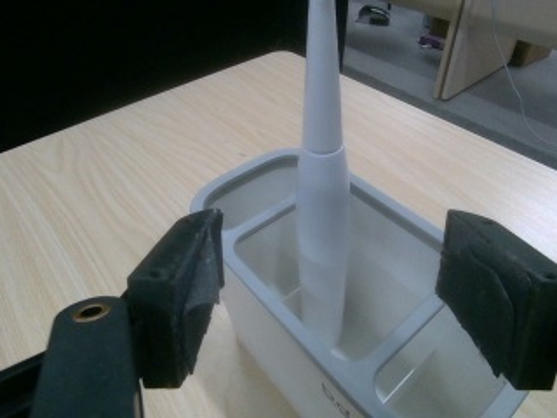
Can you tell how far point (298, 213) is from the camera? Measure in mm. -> About 163mm.
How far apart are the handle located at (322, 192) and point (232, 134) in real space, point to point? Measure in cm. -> Close to 28.2cm.
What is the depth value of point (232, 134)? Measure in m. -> About 0.411m from the camera.
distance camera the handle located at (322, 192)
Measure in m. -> Around 0.148m.
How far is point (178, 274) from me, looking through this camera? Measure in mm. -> I'd say 69mm.
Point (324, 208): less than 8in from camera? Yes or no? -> yes
